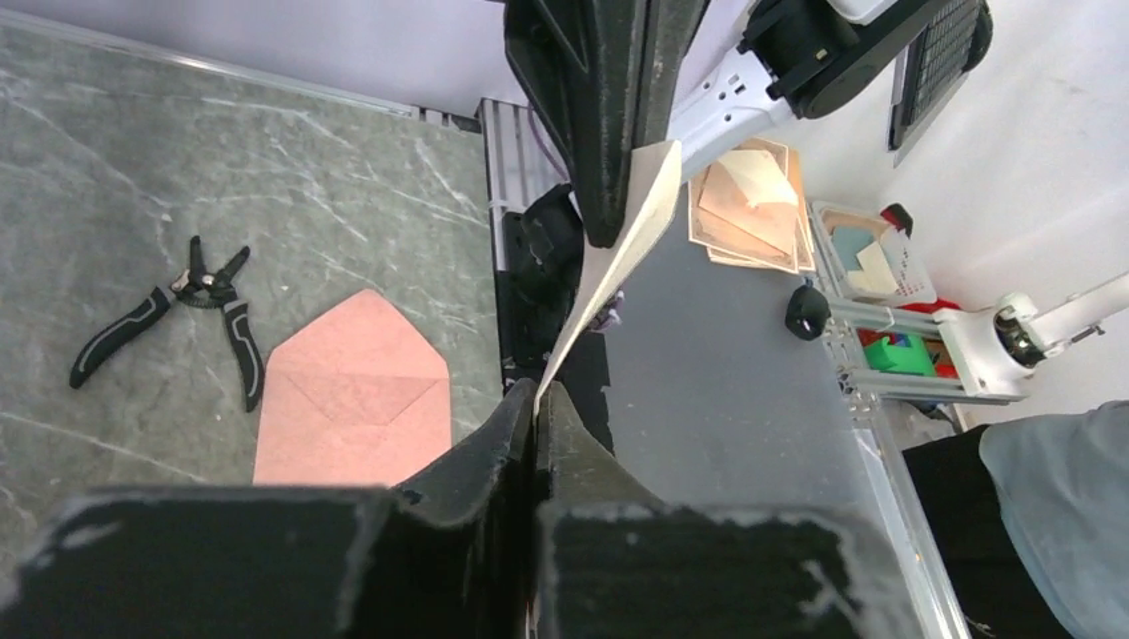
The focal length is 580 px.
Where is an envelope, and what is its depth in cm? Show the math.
Pixel: (354, 420)
Edge pixels: (265, 388), (449, 388)
Size in the image = 449 - 265 = 184 px
True size ~ 16.2 cm
Depth = focal length * true size / size in the image = 580 * 16.2 / 184 = 51.1 cm
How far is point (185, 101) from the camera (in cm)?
59.2
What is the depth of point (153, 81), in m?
0.587
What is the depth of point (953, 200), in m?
1.498
